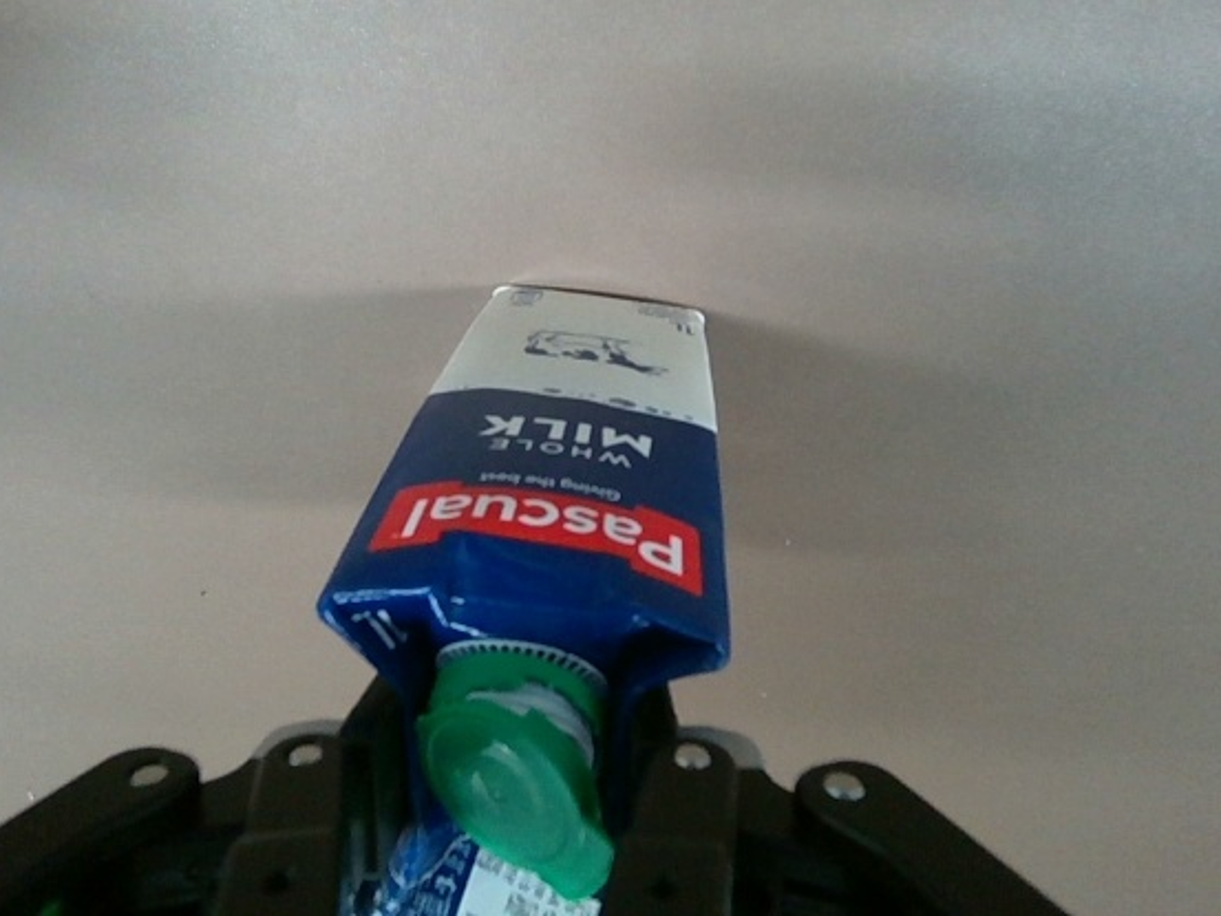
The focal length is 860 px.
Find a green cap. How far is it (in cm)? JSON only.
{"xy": [517, 773], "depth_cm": 12.4}
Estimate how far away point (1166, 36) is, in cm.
26.6
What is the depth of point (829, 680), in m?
0.355
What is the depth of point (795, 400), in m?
0.314
